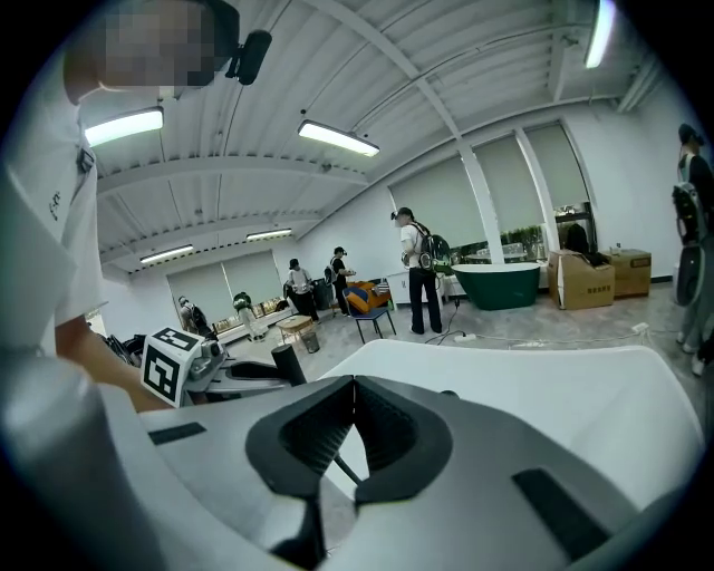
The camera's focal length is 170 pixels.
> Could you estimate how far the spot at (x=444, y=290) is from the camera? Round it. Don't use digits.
two hundred seventy-six centimetres
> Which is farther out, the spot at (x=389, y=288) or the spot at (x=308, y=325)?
the spot at (x=389, y=288)
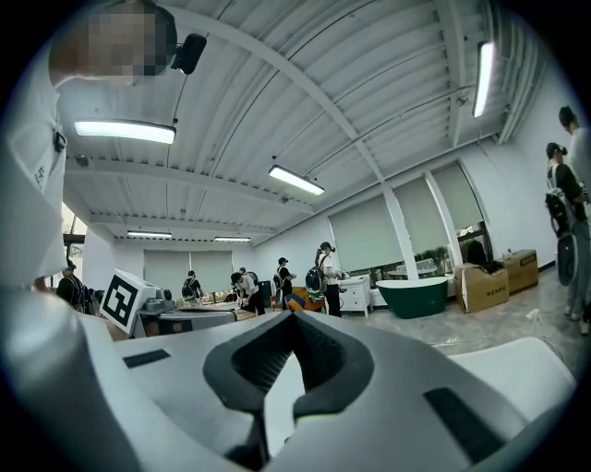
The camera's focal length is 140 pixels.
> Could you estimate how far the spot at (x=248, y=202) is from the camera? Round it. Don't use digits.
two hundred eighty-four centimetres
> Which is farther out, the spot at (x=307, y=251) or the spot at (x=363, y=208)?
the spot at (x=307, y=251)
